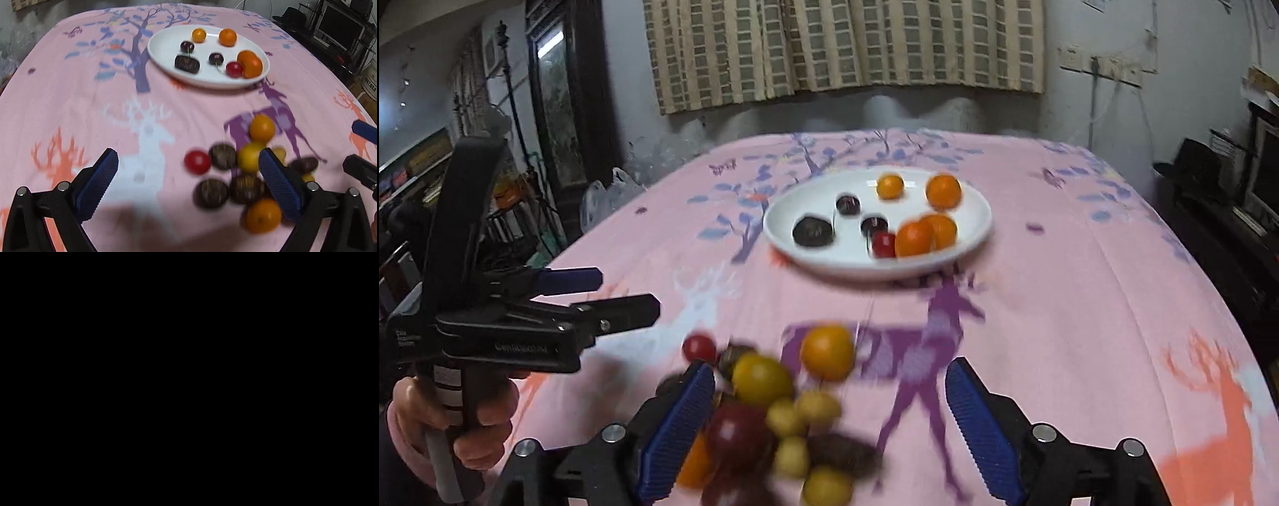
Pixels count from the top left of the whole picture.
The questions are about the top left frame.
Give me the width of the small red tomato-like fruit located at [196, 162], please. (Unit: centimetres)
Maybe 2.9 centimetres.
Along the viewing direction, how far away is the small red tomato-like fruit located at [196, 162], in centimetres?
Somewhere near 17.2 centimetres.
